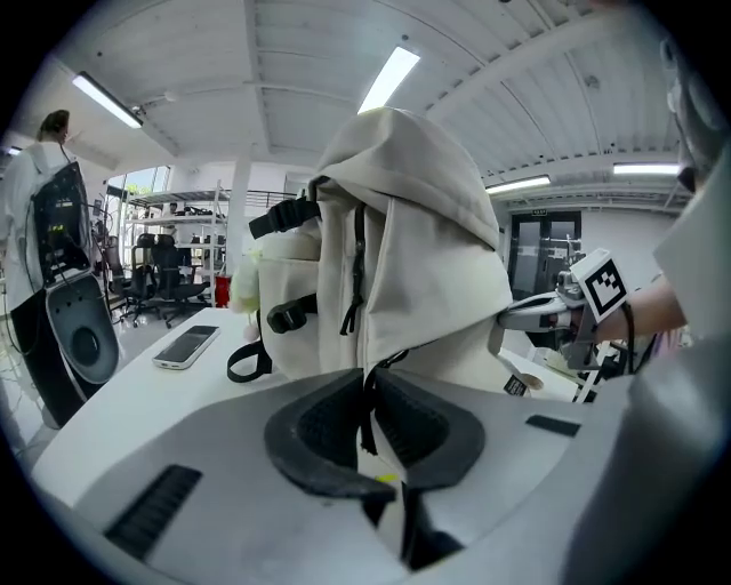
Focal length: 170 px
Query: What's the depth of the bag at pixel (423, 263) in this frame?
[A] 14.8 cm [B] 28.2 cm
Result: [A]
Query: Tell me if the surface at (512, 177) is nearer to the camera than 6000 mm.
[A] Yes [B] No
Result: [A]
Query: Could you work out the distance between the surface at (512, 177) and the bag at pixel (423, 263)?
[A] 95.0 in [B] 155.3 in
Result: [B]
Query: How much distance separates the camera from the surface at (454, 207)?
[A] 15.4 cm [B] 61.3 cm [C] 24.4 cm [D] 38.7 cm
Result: [A]
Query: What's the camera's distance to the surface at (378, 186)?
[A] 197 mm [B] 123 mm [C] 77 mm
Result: [B]
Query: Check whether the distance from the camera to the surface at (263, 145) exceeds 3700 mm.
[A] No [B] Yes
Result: [A]
